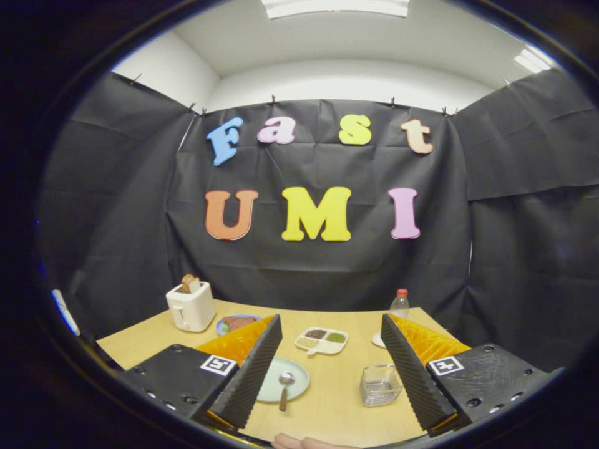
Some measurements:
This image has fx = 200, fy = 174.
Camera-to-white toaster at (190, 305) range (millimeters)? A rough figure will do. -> It's 563 mm away.
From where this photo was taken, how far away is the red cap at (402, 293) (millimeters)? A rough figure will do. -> Roughly 502 mm.
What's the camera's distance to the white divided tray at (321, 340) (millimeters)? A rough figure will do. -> 558 mm.
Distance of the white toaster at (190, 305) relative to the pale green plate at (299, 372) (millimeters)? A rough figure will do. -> They're about 428 mm apart.
